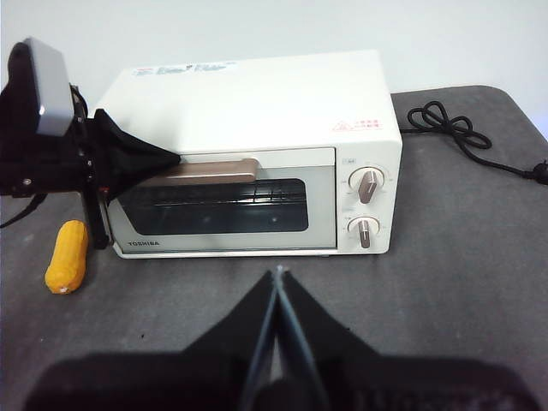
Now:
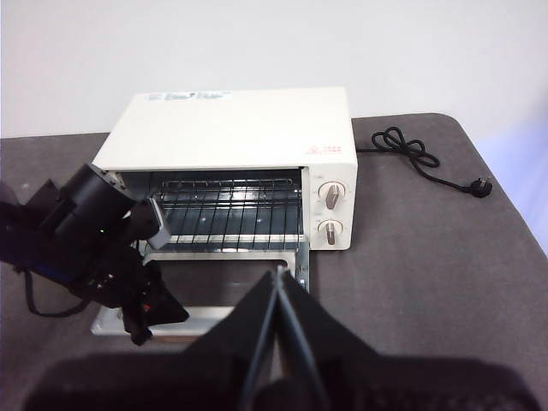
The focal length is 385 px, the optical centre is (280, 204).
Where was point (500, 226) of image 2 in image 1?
out of view
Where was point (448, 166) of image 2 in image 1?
[502, 147]
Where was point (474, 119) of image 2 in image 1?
[527, 92]
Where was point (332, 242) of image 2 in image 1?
[367, 245]
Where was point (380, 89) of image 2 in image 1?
[415, 59]
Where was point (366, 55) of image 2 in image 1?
[399, 17]
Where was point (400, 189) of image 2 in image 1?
[445, 177]
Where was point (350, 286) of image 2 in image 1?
[390, 300]
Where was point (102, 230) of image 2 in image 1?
moved
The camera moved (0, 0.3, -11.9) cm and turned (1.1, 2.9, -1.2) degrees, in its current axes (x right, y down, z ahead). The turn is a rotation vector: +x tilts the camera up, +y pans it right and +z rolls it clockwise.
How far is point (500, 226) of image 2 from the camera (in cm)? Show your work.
In image 1: out of view, so can't triangulate
Depth ≈ 66.9 cm
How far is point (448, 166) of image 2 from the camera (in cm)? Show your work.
In image 1: (502, 147)
Lens distortion: small
Without the rotation = (502, 147) rotated by (-1.1, -2.9, 1.2) degrees = (477, 160)
Shift in x = 477 - 448 = 29 px
Pixels from centre = 477 - 280 = 197 px
Depth = (focal length * move right - pixels from centre * move ahead) / shift = (385 * 0 - 197 * (-11.9)) / 29 = (0 - (-2344.3)) / 29 = 2344.3 / 29 = 80.8 cm
